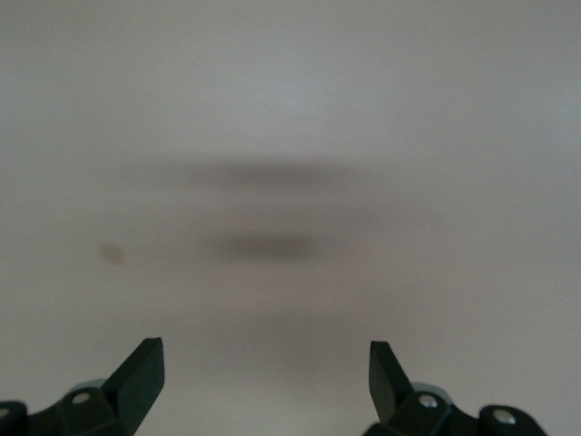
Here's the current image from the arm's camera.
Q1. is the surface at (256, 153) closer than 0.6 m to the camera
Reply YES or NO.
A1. YES.

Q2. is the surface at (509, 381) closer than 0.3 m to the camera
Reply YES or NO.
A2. NO.

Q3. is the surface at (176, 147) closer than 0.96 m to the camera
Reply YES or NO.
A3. YES.

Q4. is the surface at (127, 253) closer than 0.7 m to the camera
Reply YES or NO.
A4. YES.

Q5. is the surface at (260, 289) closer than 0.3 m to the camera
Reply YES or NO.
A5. NO.

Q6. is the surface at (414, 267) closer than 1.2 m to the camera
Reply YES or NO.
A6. YES.

